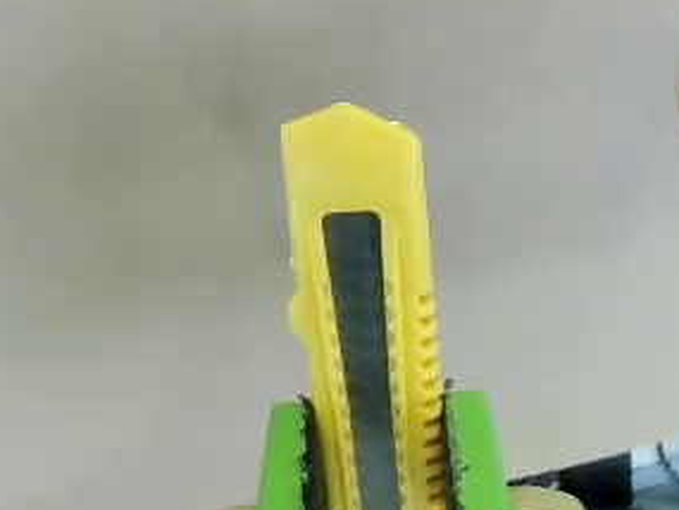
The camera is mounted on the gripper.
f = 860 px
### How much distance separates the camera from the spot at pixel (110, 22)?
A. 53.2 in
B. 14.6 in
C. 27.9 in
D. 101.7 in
B. 14.6 in

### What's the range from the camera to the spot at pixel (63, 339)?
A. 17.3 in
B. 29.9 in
A. 17.3 in

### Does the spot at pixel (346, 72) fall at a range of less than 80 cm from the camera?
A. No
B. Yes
B. Yes

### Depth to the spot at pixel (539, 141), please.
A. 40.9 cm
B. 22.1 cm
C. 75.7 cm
A. 40.9 cm

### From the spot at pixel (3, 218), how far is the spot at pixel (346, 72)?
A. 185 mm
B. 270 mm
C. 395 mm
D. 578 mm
A. 185 mm

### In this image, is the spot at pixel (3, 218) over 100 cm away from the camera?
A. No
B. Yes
A. No

